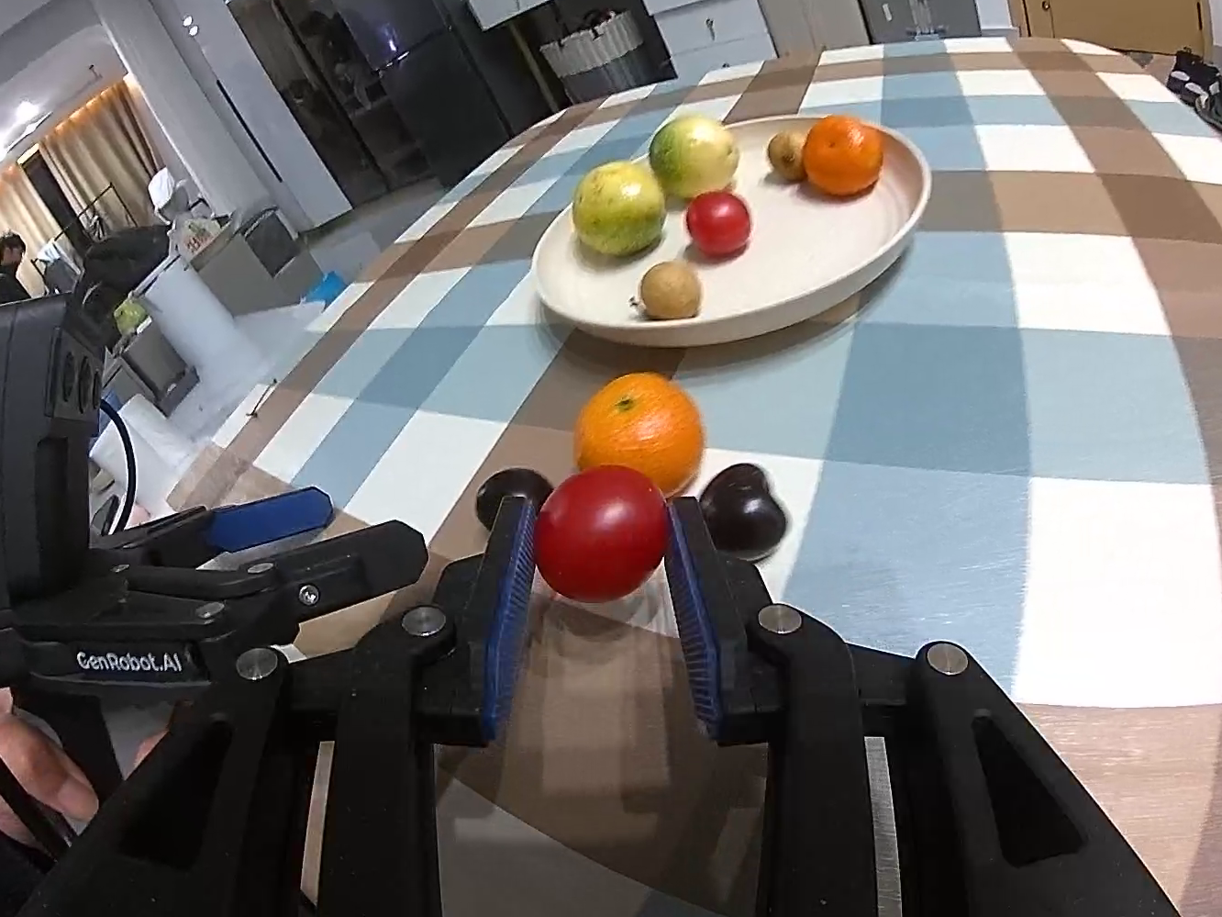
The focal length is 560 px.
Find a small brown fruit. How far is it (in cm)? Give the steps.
Pixel: (670, 291)
Edge pixels: (638, 290), (701, 290)
Apparent size = 701 - 638 = 63 px
True size: about 2.5 cm
Depth = focal length * true size / apparent size = 560 * 2.5 / 63 = 22.2 cm
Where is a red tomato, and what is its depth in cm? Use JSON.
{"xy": [604, 527], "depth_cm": 11.1}
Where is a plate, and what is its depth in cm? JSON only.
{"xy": [817, 249], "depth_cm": 23.2}
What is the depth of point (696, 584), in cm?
8.8
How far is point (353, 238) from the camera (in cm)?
274.1
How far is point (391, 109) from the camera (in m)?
2.28
